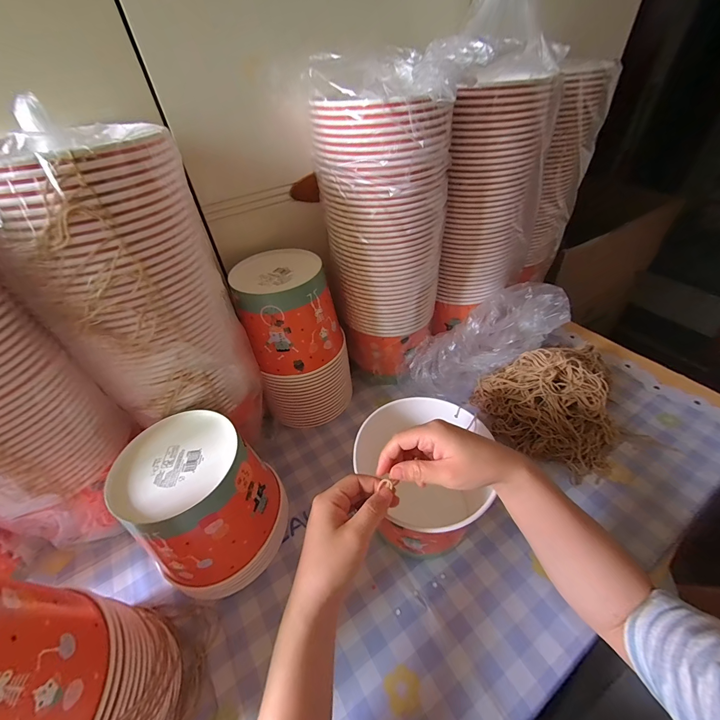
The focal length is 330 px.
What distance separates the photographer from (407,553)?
0.42 m

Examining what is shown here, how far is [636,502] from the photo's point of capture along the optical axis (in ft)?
1.49

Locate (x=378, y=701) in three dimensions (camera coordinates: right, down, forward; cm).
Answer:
(1.8, 33.9, 33.0)

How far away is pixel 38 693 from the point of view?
0.703 ft

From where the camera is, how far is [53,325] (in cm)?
30.9

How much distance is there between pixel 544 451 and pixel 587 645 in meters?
0.23

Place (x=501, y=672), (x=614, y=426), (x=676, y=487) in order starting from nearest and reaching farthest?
(x=501, y=672) < (x=676, y=487) < (x=614, y=426)

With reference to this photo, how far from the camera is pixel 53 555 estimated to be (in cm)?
46.0

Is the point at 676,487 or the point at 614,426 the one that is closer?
the point at 676,487

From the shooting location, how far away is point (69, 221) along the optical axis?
0.828 feet

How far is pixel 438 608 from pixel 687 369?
2.60 metres

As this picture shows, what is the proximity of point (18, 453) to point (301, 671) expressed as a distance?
1.083ft

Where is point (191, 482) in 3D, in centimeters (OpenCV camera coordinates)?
(-17.2, 12.5, 33.7)

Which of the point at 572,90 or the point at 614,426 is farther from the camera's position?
the point at 614,426

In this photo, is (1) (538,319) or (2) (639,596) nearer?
(2) (639,596)

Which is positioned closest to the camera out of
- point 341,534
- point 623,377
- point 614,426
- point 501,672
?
point 341,534

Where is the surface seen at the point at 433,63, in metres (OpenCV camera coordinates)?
(0.069, -0.278, 0.311)

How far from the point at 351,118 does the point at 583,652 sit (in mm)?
608

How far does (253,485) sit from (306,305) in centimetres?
23.2

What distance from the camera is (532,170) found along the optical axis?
0.46 meters

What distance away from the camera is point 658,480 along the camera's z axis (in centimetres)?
47.6

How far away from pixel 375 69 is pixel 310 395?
43.6 centimetres

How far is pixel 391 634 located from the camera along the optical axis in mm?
368
